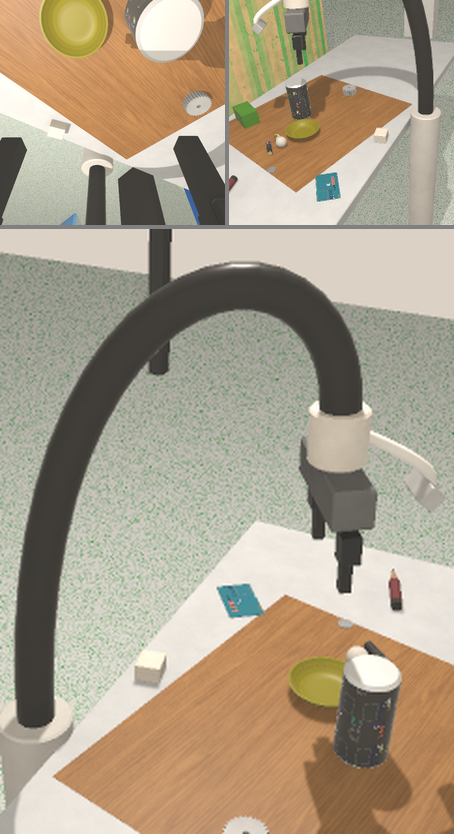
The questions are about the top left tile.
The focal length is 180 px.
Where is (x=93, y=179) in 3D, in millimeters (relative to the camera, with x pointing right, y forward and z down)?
(-48, 439, 170)

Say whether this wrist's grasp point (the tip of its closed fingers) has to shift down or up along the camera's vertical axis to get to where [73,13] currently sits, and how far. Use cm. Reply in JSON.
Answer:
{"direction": "up", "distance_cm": 17.0}

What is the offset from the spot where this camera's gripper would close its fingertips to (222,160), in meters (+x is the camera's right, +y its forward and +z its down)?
(0.315, 0.394, 0.114)

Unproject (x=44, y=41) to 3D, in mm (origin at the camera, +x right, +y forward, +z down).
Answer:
(-116, 289, -120)

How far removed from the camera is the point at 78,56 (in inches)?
11.30

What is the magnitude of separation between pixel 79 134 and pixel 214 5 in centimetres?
35.4

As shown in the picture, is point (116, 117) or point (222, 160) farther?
point (222, 160)

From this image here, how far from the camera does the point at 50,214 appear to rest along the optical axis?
2118 mm

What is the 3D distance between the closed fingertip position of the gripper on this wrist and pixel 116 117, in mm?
283

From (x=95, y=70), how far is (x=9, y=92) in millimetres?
186

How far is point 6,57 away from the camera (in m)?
0.303

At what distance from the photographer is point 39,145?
52.89 inches

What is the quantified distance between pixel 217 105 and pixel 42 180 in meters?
1.691

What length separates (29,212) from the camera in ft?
6.797

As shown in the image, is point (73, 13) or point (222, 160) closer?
point (73, 13)

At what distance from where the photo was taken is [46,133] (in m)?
1.263

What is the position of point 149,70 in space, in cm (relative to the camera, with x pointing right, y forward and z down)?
(6.8, 33.1, -7.9)

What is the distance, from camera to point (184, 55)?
0.318 m

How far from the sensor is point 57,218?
7.186 feet

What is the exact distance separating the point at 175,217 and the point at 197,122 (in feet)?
7.540

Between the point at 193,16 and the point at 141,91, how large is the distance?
19.7 cm

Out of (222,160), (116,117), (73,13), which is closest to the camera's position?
(73,13)

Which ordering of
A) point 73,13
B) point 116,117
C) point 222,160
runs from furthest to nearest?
point 222,160 > point 116,117 > point 73,13

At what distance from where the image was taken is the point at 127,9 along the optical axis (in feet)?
0.802

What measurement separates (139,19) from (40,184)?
1873mm
